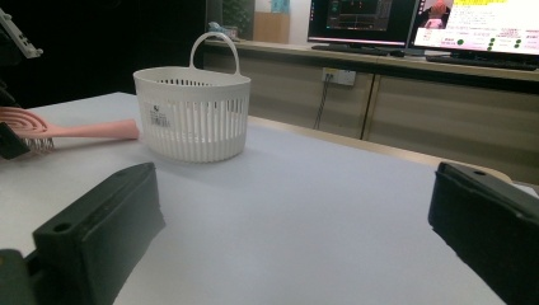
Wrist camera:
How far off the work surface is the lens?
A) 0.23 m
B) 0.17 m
B
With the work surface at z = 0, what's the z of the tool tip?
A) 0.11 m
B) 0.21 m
A
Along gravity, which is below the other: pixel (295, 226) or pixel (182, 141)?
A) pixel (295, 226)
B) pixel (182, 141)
A
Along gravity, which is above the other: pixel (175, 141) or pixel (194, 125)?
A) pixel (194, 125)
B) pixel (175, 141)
A
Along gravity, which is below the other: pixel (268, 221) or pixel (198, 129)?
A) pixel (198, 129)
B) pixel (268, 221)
B
